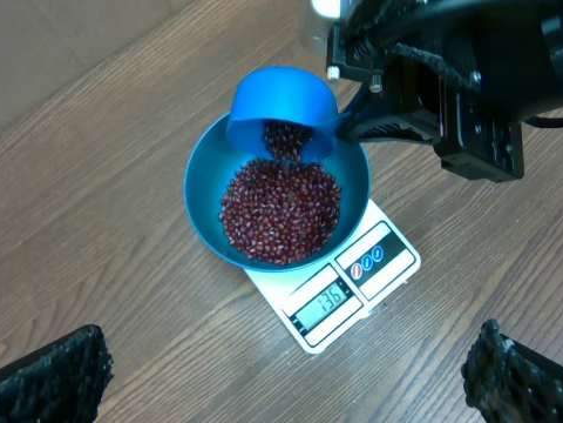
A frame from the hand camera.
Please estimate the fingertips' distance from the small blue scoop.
0.202 metres.
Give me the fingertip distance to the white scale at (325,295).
0.298 metres.
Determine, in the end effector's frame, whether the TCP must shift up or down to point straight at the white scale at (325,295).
Down.
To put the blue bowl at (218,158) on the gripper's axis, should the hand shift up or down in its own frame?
Down.
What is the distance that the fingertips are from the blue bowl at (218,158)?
0.309 metres.
